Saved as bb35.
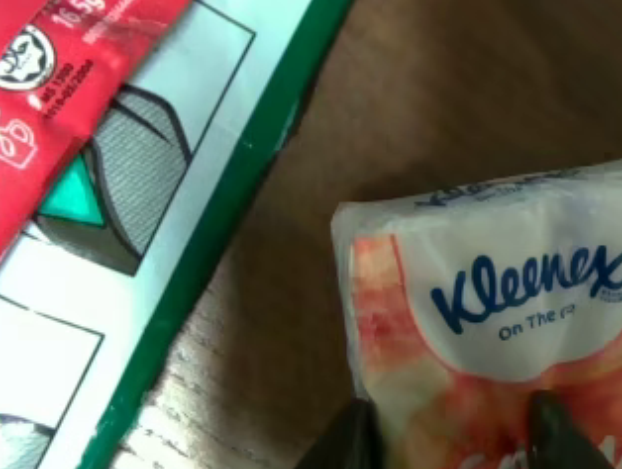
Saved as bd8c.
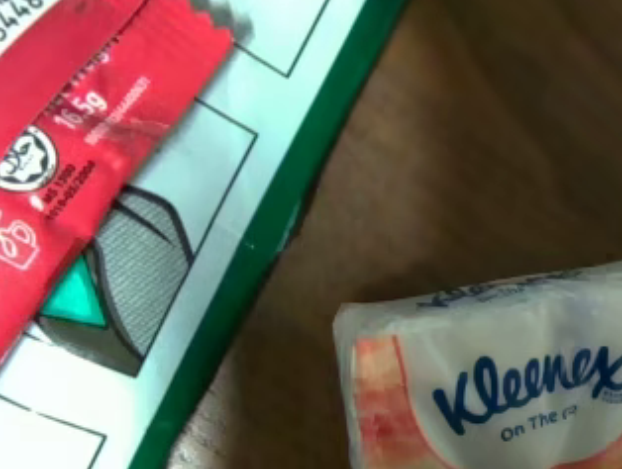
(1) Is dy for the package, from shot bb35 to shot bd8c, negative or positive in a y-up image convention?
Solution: negative
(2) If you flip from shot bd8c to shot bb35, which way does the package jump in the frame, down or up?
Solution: up
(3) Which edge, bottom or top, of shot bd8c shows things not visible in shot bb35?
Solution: top
